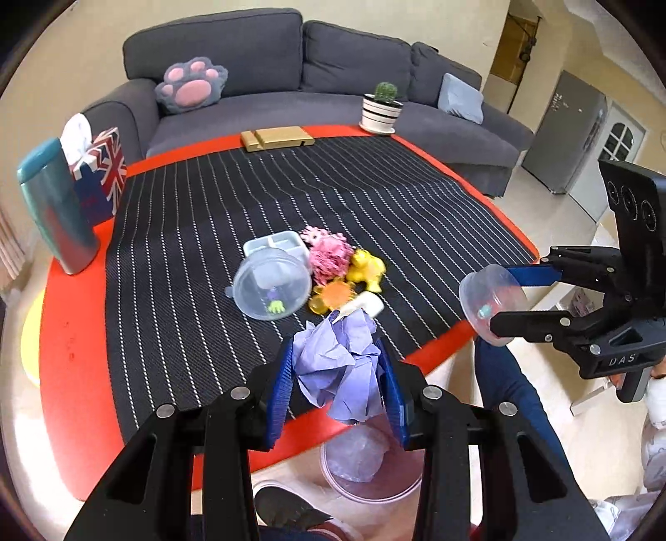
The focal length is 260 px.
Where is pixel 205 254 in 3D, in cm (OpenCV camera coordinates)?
(-13.3, -2.9, 23.8)

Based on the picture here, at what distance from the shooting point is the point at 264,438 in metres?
0.064

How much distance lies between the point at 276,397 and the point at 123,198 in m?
0.402

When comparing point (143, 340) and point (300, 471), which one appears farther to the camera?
point (300, 471)

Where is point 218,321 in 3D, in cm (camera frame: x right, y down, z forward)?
(-9.8, 3.3, 19.7)

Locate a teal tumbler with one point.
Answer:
(54, 207)

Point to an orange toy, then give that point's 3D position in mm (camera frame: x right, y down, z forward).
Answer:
[333, 293], at (-2, 10, 222)

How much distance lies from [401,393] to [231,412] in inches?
2.17

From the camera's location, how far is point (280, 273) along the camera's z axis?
0.615ft

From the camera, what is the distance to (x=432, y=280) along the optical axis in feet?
0.870

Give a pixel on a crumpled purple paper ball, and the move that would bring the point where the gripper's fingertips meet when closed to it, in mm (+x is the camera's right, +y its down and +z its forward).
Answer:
(341,370), offset (3, -1, -35)

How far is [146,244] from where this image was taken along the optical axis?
0.224m

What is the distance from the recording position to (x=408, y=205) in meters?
0.351

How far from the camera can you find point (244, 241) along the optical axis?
256 mm

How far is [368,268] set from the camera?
9.11 inches

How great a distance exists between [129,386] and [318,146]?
46.9 cm

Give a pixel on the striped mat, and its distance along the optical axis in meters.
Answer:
(291,199), 0.298 meters

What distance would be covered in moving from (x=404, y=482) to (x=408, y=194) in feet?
1.684

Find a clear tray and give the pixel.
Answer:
[274,244]

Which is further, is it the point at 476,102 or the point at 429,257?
the point at 476,102

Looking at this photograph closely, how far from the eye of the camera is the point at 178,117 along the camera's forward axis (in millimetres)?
619

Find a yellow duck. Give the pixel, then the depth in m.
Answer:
[366, 266], 0.230 m

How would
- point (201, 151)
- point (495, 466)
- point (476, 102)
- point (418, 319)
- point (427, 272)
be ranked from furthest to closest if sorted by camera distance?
point (476, 102)
point (201, 151)
point (427, 272)
point (418, 319)
point (495, 466)
